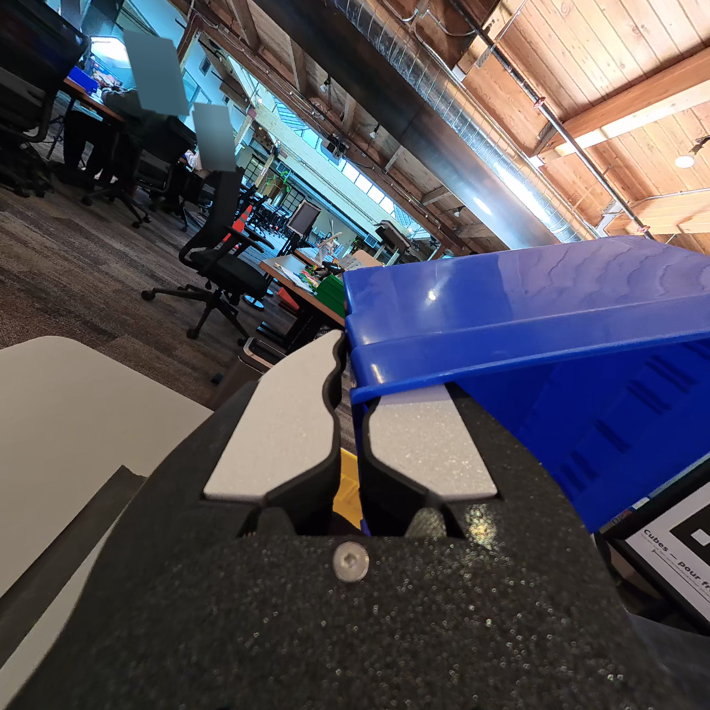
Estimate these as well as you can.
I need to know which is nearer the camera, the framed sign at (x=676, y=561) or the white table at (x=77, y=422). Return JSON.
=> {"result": "white table"}
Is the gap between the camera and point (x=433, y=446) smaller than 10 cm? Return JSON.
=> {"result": true}
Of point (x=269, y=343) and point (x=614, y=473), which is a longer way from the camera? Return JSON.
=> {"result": "point (x=269, y=343)"}
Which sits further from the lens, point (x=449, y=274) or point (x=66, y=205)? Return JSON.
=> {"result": "point (x=66, y=205)"}
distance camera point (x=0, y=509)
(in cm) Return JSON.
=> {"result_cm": 19.9}
